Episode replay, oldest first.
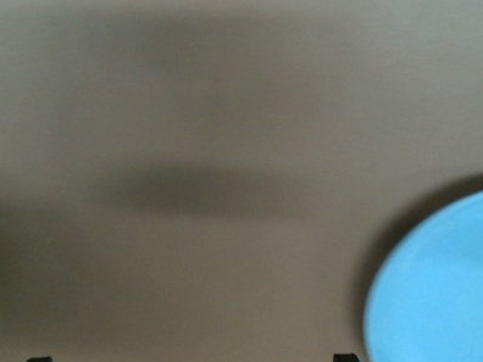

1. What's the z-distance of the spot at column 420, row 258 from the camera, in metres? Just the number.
0.308
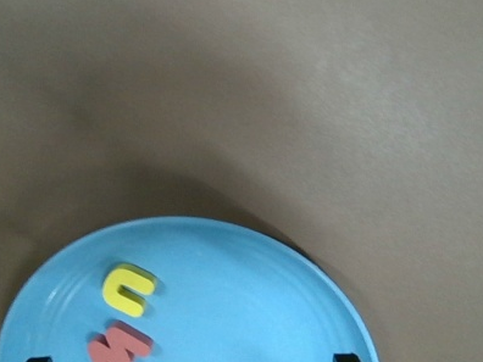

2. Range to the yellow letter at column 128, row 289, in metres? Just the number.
0.242
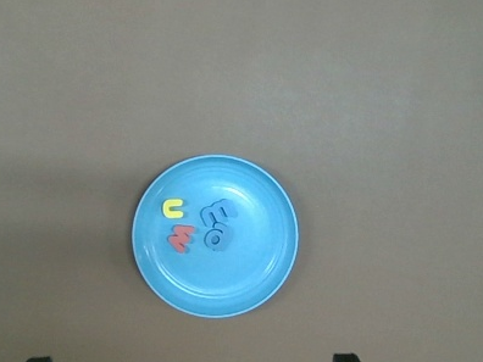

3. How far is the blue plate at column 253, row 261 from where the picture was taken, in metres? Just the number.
0.578
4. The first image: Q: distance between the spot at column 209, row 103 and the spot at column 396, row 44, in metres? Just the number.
0.117
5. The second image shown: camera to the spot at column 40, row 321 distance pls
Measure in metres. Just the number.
0.238
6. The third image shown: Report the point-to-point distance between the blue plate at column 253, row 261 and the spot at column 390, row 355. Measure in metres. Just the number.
0.214
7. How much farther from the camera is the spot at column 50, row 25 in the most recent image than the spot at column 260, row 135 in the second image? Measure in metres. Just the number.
0.323
